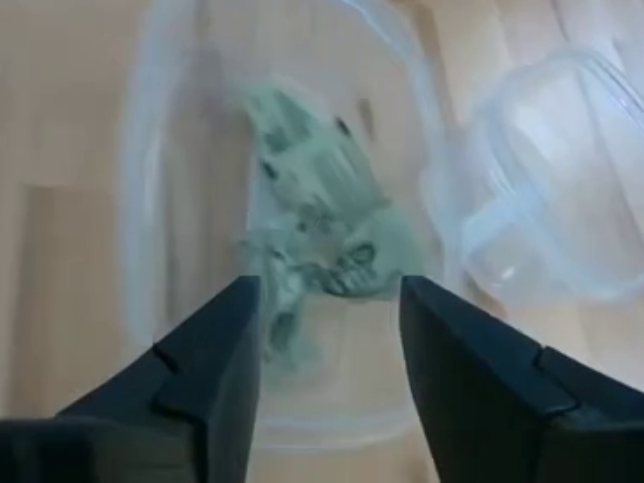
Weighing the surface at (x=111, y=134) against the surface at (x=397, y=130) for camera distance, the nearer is the surface at (x=111, y=134).
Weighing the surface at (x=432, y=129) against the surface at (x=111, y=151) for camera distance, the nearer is the surface at (x=111, y=151).
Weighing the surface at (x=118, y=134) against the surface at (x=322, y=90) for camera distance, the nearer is the surface at (x=118, y=134).
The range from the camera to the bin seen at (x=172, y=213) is 19 centimetres.
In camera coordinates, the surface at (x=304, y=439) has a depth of 18 centimetres.
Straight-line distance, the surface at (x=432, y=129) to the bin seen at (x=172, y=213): 12 centimetres.
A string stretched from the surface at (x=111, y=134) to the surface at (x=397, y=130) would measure 12 centimetres.
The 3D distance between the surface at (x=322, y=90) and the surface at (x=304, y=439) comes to 13 centimetres.
